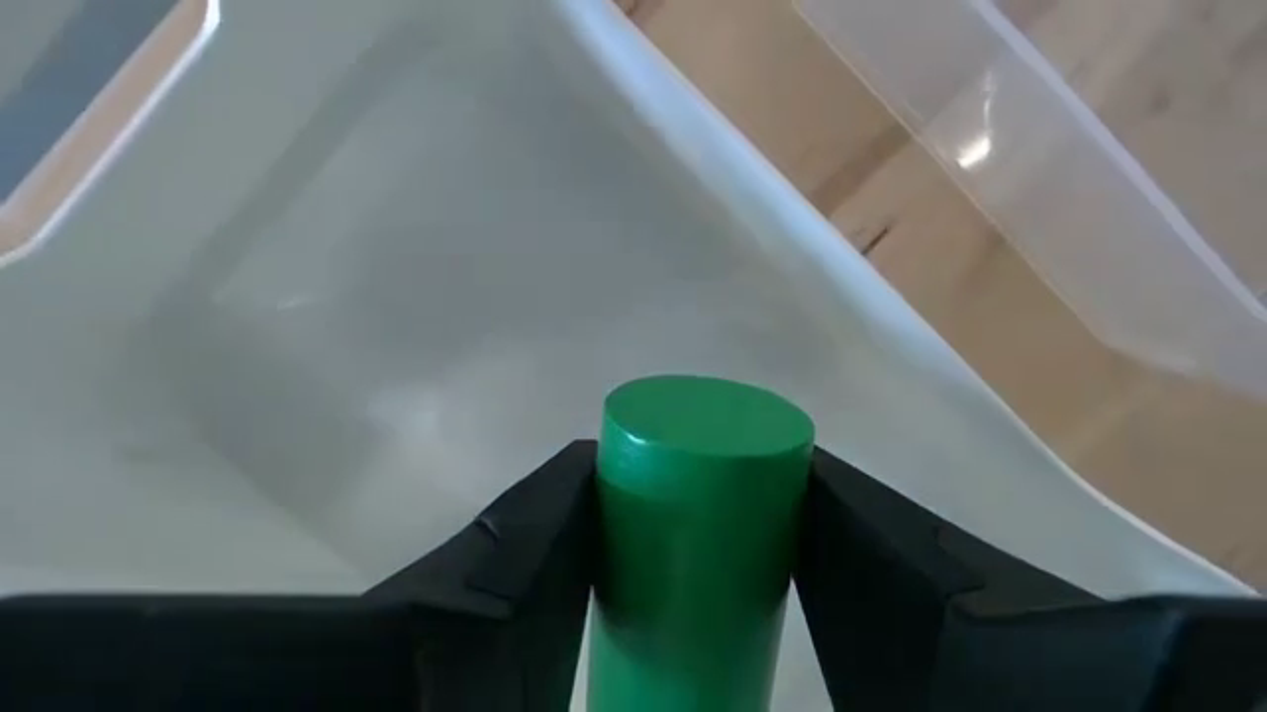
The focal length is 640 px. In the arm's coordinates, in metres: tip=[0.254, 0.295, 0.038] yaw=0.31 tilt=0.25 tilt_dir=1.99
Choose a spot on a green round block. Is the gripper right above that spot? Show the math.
Green round block: at (707, 497)
Where the gripper would land: (696, 474)
Gap right in the image ≈ -0.001 m
Gap up in the image ≈ 0.004 m
Image right, in the arm's axes = (cos(yaw), sin(yaw)) = (cos(0.31), sin(0.31)) = (0.952, 0.305)
Image up, in the arm's axes = (-sin(yaw), cos(yaw)) = (-0.305, 0.952)
Move = gap right * image right + gap up * image up = -0.001 * (0.952, 0.305) + 0.004 * (-0.305, 0.952) = (-0.002, 0.004) m
Target = tip + move = (0.254, 0.295) + (-0.002, 0.004) = (0.252, 0.299) m
Distance to move = sqrt((-0.002)^2 + 0.004^2) = 0.004 m
Lined up (within 0.02 m)? 0.004 < 0.02, so yes
